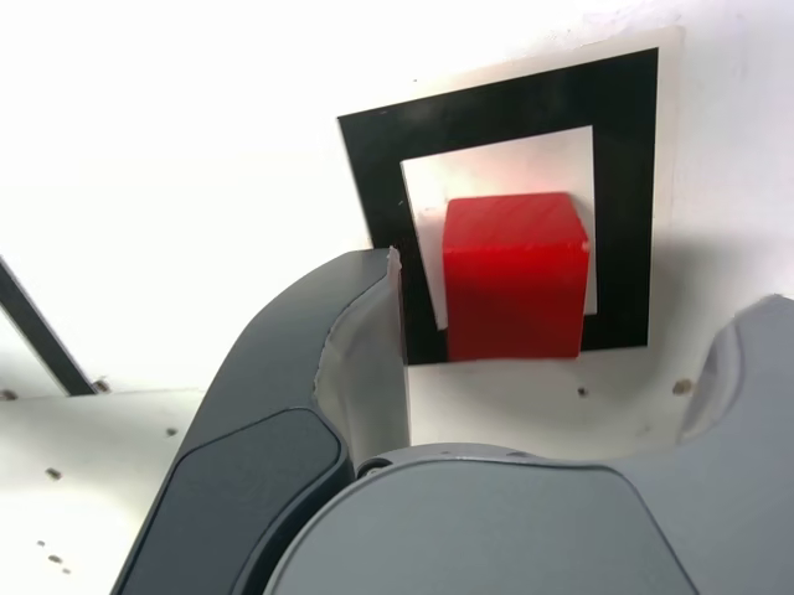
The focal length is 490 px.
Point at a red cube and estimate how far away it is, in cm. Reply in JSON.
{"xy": [516, 251], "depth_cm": 13.1}
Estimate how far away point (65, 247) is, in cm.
20.7
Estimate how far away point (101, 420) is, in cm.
26.6
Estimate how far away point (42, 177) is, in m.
0.19
